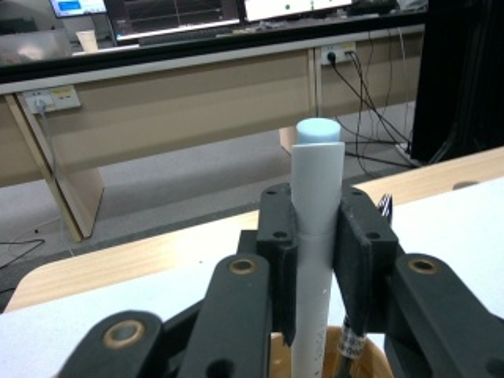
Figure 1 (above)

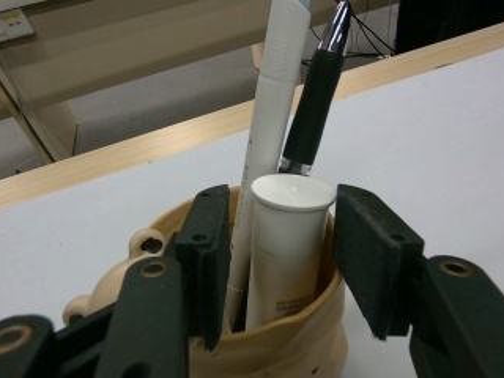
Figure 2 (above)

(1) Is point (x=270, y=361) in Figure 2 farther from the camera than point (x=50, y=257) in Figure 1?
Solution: no
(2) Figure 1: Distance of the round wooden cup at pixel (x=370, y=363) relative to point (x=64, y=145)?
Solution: about 1.60 m
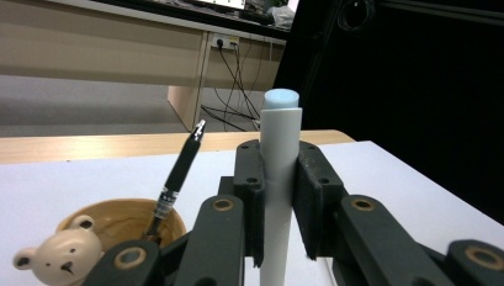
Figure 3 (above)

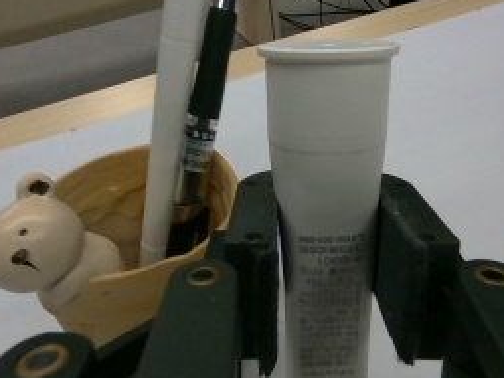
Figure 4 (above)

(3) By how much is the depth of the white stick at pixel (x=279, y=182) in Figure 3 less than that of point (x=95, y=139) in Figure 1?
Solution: 1.41 m
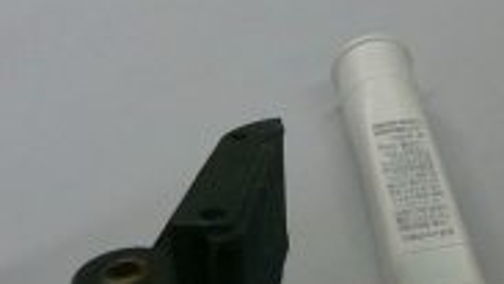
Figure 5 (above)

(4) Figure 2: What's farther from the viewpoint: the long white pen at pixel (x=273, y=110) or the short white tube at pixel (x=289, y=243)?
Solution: the long white pen
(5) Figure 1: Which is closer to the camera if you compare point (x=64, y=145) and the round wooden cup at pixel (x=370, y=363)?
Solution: the round wooden cup at pixel (x=370, y=363)
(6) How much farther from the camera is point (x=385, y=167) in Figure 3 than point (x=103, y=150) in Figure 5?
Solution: 0.34 m
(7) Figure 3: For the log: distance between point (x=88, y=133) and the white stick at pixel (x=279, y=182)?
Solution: about 1.78 m
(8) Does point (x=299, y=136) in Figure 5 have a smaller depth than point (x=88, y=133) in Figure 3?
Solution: yes
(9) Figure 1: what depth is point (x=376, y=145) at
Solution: about 1.99 m
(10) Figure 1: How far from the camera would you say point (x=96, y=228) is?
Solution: about 1.75 m
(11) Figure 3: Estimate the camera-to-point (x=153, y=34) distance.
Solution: about 1.46 m
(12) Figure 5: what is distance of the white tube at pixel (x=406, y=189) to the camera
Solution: about 0.15 m
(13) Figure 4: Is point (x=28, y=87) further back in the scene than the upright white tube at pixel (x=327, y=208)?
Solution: yes
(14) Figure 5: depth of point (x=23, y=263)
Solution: about 0.17 m
